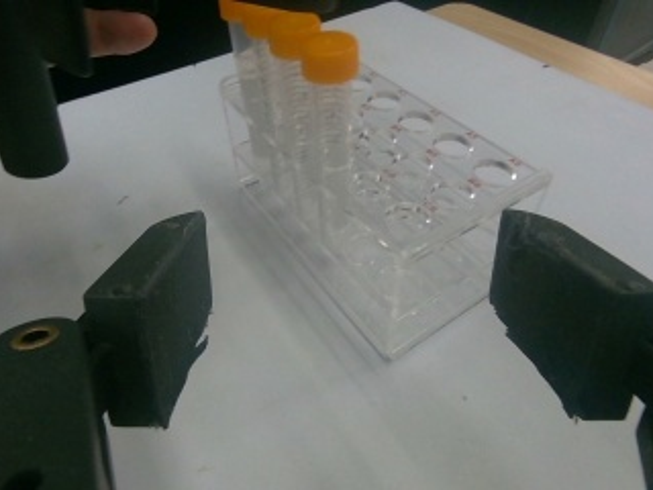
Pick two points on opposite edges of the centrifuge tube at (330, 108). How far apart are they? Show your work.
Actual span ≈ 9.0 cm
Edge pixels: (330, 31), (330, 237)
Span in pixels = 237 - 31 = 206 px
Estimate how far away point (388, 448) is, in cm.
17.8
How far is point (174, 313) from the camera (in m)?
0.08
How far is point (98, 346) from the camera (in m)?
0.07
